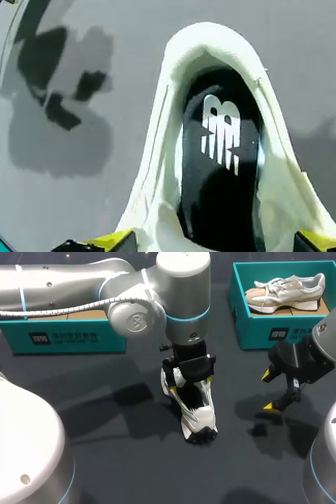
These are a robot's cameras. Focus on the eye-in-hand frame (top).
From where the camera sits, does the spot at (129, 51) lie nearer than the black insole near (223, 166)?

No.

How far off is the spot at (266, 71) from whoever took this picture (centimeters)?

About 20.2 centimeters.

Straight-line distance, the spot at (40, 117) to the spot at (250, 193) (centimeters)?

About 29.5 centimeters.

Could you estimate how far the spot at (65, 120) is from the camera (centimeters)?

About 26.7 centimeters.

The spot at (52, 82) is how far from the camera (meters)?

About 0.289 meters.

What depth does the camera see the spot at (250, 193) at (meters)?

About 0.146 meters.

